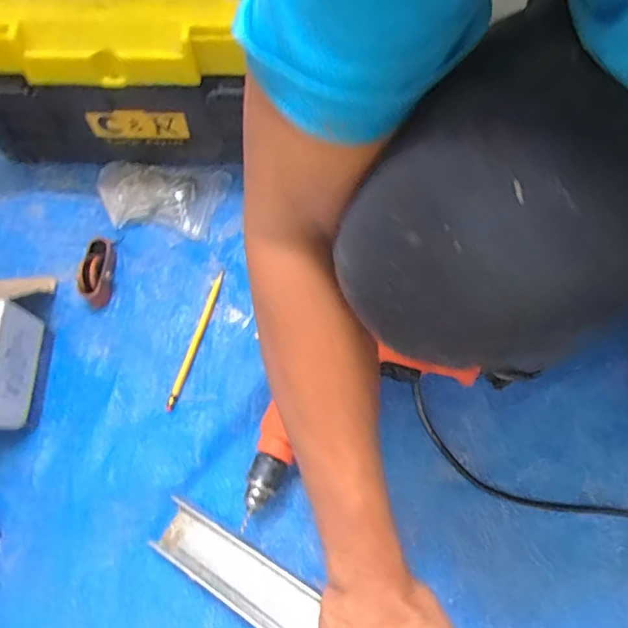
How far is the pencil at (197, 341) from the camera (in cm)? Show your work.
Opposite edges: (223, 271), (168, 411)
Real size across the view ≈ 16.6 cm
Apparent size = √((223 − 168)² + (411 − 271)²) = 150 px
Focal length ≈ 510 px
Distance from the camera = focal length × real size ÷ apparent size = 510 × 16.6 ÷ 150 = 56.4 cm
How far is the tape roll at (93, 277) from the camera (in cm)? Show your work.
Opposite edges: (101, 237), (93, 309)
Real size across the view ≈ 8.1 cm
Apparent size = √((101 − 93)² + (309 − 237)²) = 72 px
Distance from the camera = focal length × real size ÷ apparent size = 510 × 8.1 ÷ 72 = 57.4 cm
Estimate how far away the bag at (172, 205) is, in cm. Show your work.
Opposite edges: (96, 187), (226, 195)
Real size across the view ≈ 15.7 cm
Apparent size = √((226 − 96)² + (195 − 187)²) = 130 px
Distance from the camera = focal length × real size ÷ apparent size = 510 × 15.7 ÷ 130 = 61.6 cm
